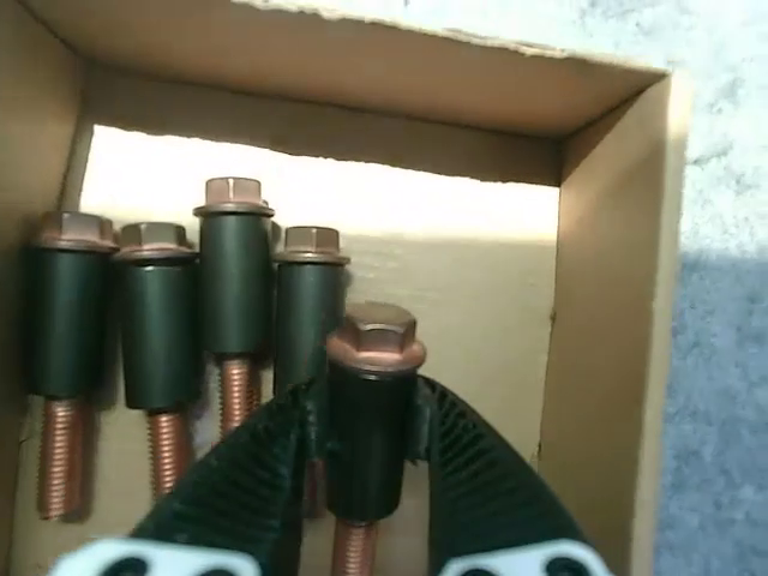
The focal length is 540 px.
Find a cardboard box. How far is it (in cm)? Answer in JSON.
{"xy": [508, 210], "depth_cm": 16.9}
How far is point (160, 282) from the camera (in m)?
0.137
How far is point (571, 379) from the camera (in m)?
0.152
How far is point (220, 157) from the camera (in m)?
0.159
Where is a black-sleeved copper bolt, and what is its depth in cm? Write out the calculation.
Position in the image: (377, 354)
Edges: (376, 303), (376, 522)
Apparent size = 522 − 303 = 219 px
Real size ≈ 4.8 cm
Depth = focal length × real size ÷ apparent size = 540 × 4.8 ÷ 219 = 11.8 cm
